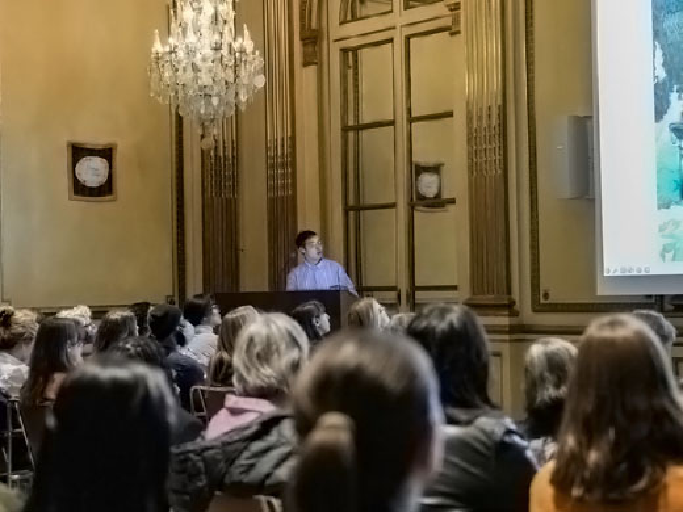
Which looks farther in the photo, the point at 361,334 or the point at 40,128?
the point at 40,128

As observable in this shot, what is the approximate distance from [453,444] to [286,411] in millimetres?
673

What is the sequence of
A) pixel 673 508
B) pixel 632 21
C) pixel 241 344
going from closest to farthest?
pixel 673 508 → pixel 241 344 → pixel 632 21

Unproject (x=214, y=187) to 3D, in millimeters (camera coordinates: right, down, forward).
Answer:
(-1024, -557, 10707)

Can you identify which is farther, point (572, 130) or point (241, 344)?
point (572, 130)

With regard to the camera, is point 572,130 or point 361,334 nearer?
point 361,334

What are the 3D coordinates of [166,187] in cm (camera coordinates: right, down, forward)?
(-144, -56, 1085)

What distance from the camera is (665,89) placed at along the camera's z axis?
764 cm

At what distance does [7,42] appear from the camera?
9901mm

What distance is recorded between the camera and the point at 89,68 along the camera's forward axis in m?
10.4

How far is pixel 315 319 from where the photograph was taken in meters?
6.69

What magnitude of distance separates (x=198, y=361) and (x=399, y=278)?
3.85 metres

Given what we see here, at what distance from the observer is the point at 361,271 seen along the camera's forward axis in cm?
1026

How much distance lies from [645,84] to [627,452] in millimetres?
5728

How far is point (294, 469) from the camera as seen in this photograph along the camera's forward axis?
1497mm

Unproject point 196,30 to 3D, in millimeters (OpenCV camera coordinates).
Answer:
(-914, -1419, 8349)

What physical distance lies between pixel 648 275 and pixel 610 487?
18.3 feet

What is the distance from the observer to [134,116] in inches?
419

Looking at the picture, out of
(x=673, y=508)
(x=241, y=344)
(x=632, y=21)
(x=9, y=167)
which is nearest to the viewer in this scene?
(x=673, y=508)

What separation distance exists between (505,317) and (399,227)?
4.90 ft

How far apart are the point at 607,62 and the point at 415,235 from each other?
2.48m

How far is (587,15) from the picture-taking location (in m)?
8.36

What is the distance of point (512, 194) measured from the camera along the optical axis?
8785 millimetres
